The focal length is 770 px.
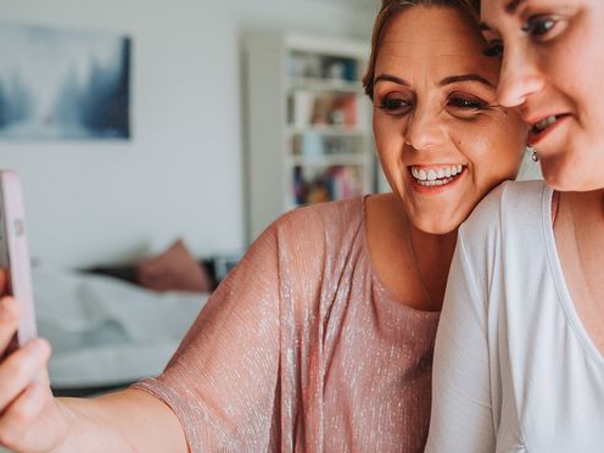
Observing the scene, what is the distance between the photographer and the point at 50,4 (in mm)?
4635

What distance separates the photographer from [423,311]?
4.06 ft

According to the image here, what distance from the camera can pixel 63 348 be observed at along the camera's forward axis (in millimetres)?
3517

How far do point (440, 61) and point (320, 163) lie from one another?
5068 millimetres

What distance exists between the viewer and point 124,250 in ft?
16.8

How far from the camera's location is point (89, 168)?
193 inches

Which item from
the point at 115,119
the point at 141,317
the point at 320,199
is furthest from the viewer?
the point at 320,199

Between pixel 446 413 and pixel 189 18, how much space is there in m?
4.82

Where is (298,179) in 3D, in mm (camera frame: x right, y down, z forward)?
(-25, -374, 6103)

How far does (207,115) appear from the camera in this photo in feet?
18.4

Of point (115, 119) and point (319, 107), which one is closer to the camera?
point (115, 119)

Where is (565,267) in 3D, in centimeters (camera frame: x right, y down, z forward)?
(35, 5, 101)

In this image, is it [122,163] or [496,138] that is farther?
[122,163]

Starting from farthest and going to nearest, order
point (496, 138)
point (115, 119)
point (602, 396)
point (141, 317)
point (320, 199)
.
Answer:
point (320, 199) > point (115, 119) > point (141, 317) > point (496, 138) > point (602, 396)

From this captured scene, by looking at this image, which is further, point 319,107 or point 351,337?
point 319,107

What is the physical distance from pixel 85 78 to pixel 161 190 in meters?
0.94

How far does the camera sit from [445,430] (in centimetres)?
106

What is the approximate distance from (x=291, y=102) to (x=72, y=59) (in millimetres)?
1796

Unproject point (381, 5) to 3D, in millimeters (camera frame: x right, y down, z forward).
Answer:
(129, -359, 1244)

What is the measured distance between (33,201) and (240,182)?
1732 millimetres

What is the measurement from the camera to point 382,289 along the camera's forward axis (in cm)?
125

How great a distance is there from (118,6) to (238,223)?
1820 mm

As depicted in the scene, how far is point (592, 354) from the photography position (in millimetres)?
940
